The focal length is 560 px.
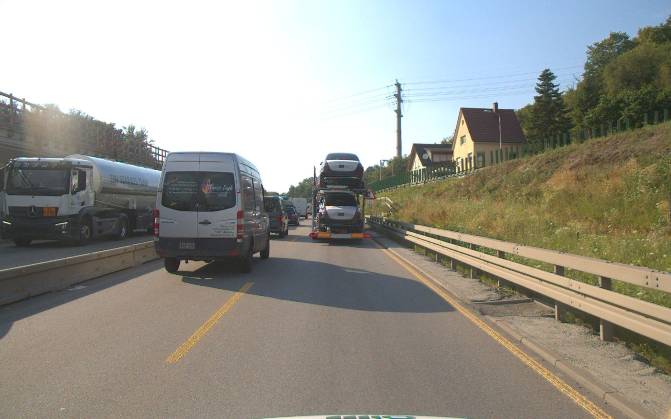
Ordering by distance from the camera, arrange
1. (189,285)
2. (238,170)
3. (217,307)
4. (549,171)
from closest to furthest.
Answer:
1. (217,307)
2. (189,285)
3. (238,170)
4. (549,171)

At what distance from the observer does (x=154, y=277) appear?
12128mm

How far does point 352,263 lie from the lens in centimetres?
1567

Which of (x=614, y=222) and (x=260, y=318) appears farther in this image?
(x=614, y=222)

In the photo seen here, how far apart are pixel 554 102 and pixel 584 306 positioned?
71.5 m

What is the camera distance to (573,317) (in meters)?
7.58

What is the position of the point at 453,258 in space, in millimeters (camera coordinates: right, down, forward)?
(2893, 1291, 14453)

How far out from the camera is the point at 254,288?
10720 millimetres

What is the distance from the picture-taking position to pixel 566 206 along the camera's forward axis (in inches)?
1025

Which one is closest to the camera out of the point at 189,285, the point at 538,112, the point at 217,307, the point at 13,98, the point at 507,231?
the point at 217,307

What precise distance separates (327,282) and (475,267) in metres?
3.30

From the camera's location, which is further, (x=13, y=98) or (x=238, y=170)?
(x=13, y=98)

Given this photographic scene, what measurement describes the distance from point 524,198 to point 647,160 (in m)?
8.88

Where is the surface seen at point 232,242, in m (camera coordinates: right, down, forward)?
(-2.23, 0.72, 11.60)

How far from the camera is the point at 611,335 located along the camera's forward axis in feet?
21.1

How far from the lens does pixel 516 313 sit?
8882 mm

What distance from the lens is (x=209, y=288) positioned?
1054cm

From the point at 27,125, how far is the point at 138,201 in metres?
7.35

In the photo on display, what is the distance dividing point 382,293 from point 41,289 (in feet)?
19.1

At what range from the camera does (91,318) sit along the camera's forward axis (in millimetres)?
7657

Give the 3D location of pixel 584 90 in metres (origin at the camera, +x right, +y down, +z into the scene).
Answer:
(28.32, -12.84, 65.73)

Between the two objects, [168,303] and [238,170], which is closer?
[168,303]

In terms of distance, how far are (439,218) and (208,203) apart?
20.8 m
